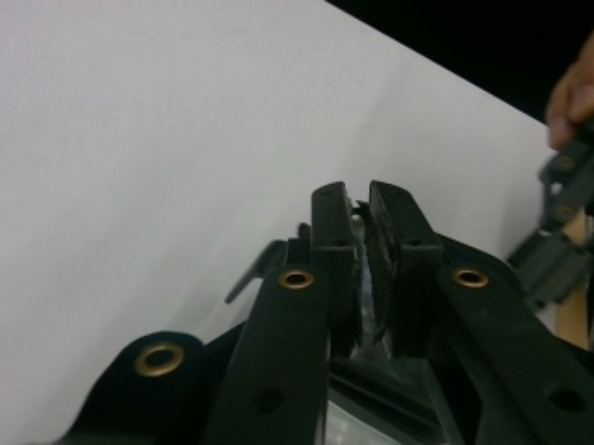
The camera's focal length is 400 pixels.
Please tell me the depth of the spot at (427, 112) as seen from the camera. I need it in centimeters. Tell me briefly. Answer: Looking through the camera, the spot at (427, 112) is about 38.2 cm away.
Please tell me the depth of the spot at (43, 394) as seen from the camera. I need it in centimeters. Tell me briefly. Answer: Looking through the camera, the spot at (43, 394) is about 18.3 cm away.
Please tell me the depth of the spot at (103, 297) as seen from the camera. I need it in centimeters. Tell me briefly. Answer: Looking through the camera, the spot at (103, 297) is about 21.1 cm away.
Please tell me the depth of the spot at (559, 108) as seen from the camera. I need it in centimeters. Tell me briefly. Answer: Looking through the camera, the spot at (559, 108) is about 18.1 cm away.
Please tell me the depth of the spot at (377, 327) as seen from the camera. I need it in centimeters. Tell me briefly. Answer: Looking through the camera, the spot at (377, 327) is about 8.8 cm away.
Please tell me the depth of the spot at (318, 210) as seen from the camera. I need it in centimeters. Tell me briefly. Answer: Looking through the camera, the spot at (318, 210) is about 9.9 cm away.
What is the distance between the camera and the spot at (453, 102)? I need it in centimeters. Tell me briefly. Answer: The spot at (453, 102) has a depth from the camera of 40.5 cm.
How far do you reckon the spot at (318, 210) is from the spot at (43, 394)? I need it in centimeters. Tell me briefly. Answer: The spot at (43, 394) lies at a distance from the spot at (318, 210) of about 16.2 cm.
